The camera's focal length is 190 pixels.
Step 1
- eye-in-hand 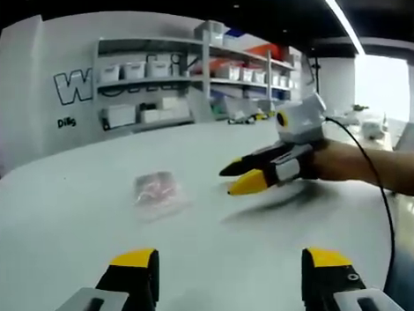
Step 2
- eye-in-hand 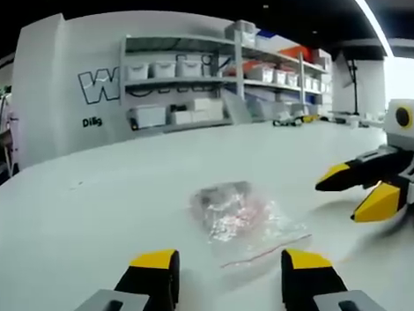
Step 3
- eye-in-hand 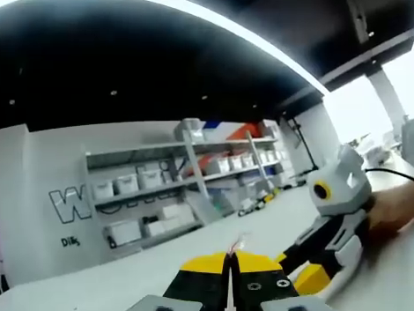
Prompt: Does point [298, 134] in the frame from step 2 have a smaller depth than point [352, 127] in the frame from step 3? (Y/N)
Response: Y

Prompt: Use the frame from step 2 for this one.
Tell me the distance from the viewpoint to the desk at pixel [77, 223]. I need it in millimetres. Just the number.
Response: 189

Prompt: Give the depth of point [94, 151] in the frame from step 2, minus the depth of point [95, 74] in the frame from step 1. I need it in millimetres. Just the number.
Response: -908

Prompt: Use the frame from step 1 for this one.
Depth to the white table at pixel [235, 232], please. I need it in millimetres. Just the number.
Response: 205

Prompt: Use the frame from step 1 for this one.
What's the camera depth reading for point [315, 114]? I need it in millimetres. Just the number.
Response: 241

